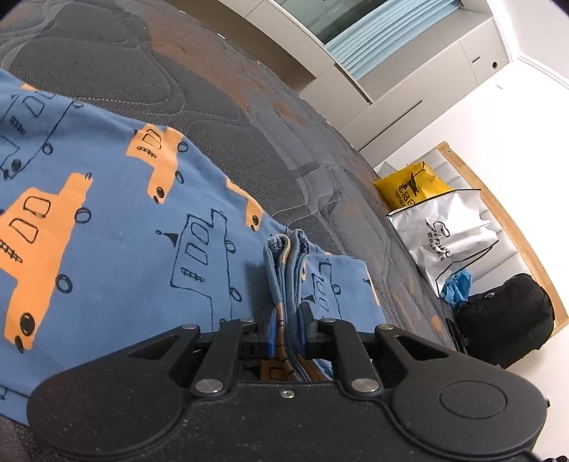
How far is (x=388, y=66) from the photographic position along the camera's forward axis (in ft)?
5.780

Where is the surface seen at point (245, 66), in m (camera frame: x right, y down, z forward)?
(-0.147, -0.606, 0.743)

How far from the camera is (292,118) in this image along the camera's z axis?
0.701m

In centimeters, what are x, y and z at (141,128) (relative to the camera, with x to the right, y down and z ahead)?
(-10.9, -8.6, 15.9)

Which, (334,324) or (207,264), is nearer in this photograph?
(334,324)

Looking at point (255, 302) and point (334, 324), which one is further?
point (255, 302)

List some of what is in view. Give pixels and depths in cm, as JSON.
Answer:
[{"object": "grey quilted bed", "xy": [199, 89], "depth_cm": 33.9}, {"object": "pants", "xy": [117, 227], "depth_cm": 11.6}]

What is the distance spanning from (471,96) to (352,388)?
2617mm

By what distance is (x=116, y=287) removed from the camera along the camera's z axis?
101 mm

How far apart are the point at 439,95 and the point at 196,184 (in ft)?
7.717

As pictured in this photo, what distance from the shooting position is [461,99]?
172.5 centimetres

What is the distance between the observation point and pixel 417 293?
1.980ft

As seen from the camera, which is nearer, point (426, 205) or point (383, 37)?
point (426, 205)

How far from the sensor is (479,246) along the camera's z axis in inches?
29.13

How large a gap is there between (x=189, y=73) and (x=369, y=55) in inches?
84.45

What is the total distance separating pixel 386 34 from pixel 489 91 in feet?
3.369

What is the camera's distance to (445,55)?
141.1cm

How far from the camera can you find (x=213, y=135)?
0.930ft
